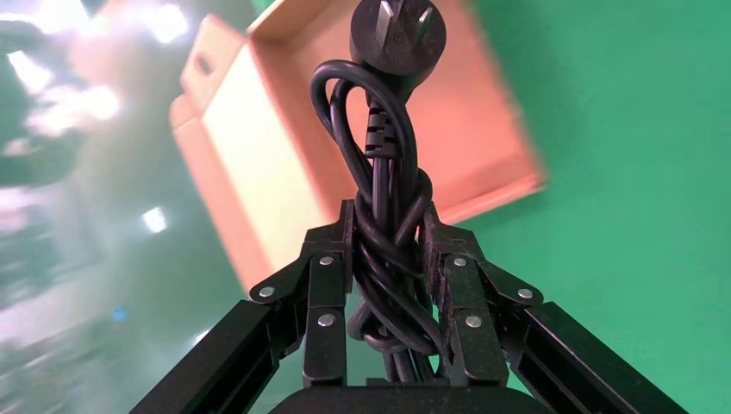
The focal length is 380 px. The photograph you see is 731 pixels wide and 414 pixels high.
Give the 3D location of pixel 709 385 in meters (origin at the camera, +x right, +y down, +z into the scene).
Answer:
(0.275, 0.140, 0.299)

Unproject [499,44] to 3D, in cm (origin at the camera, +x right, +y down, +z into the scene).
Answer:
(11.0, -13.8, 30.8)

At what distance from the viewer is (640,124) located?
0.279 meters

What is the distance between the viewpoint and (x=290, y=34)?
366 millimetres

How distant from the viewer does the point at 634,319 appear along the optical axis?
31.1cm

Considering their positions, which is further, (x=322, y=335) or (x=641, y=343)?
(x=641, y=343)

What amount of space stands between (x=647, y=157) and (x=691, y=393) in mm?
200

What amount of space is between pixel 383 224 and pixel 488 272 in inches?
1.80

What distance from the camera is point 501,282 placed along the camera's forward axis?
0.117 m

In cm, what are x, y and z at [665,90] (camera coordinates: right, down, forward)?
(21.5, -8.7, 26.8)

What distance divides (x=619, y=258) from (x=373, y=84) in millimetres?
279

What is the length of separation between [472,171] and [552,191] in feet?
0.225

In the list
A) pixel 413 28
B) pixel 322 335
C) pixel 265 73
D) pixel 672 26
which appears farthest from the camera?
pixel 265 73

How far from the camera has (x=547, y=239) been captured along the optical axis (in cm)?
32.7

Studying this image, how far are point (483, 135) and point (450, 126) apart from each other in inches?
1.19

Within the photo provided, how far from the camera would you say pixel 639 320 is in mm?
310

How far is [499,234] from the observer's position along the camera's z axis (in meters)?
0.345

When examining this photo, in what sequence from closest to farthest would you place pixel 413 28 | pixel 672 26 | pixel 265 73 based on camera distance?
pixel 413 28, pixel 672 26, pixel 265 73

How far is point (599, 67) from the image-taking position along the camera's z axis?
28.2 centimetres

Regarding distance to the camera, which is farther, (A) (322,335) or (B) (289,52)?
(B) (289,52)

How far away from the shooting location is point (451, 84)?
330 mm

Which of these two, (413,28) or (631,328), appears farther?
(631,328)

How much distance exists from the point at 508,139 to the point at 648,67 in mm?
106
